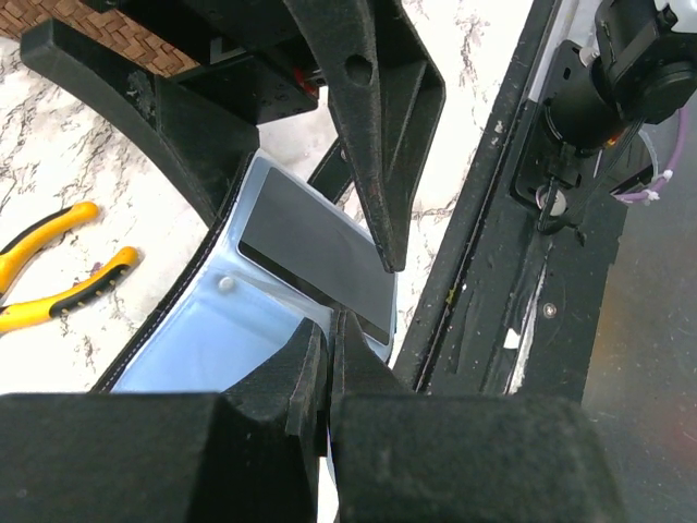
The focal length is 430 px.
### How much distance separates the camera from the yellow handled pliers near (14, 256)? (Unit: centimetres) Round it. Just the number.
25

